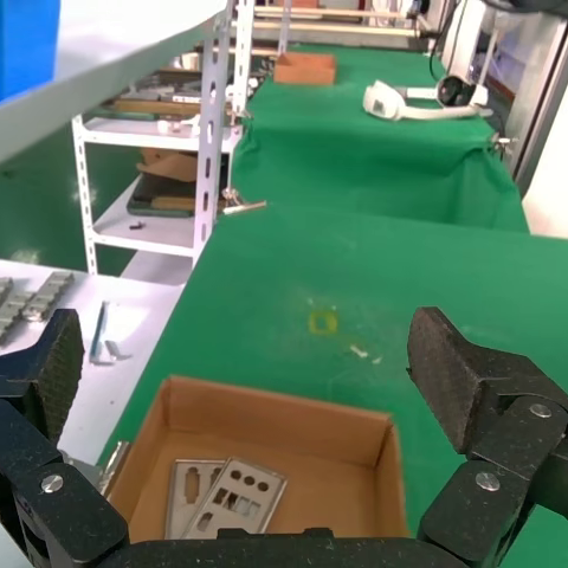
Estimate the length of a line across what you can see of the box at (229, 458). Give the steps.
Actual size ≈ 19.2 cm
Opposite edges: (127, 460), (399, 455)
Size in pixels = √((399 - 127)² + (460 - 455)²) = 272 px
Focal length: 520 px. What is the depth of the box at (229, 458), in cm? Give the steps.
Depth = focal length · actual size / size in pixels = 520 · 19.2 / 272 = 36.7 cm
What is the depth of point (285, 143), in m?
1.249
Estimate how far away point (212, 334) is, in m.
0.538
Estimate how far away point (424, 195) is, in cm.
125.5
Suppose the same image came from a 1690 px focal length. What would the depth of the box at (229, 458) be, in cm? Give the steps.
Depth = focal length · actual size / size in pixels = 1690 · 19.2 / 272 = 119.3 cm
